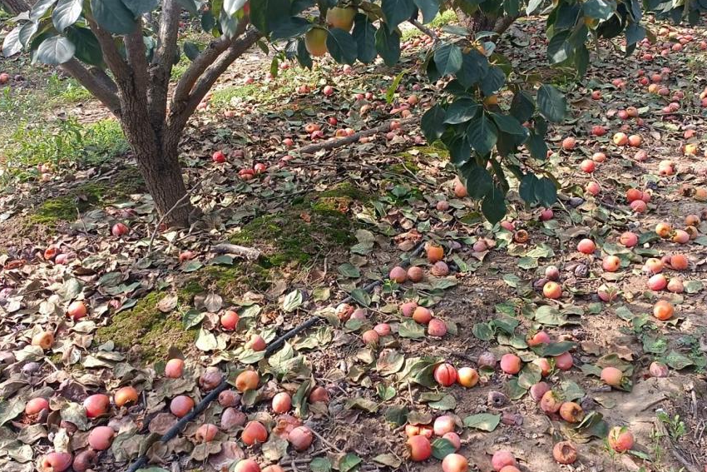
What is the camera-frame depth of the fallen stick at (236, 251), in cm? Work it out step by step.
Edges: (212, 246), (260, 256)
True span across the view ~ 24.3 cm
Apparent span = sqrt((260 - 212)**2 + (256 - 246)**2) = 49 px
Focal length ~ 580 px
Distance = focal length * true span / apparent span = 580 * 24.3 / 49 = 287.6 cm
